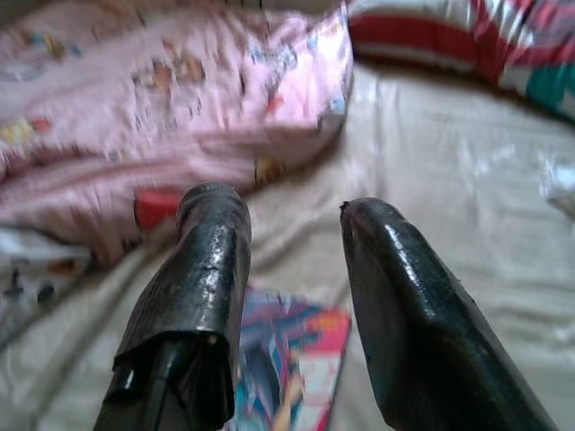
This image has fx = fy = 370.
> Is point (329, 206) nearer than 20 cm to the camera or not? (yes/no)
no
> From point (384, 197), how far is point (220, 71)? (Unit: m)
0.524 m
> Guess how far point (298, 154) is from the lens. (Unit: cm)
60.8 cm
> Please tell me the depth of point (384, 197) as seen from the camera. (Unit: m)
0.578 m
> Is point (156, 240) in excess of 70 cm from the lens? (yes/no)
no
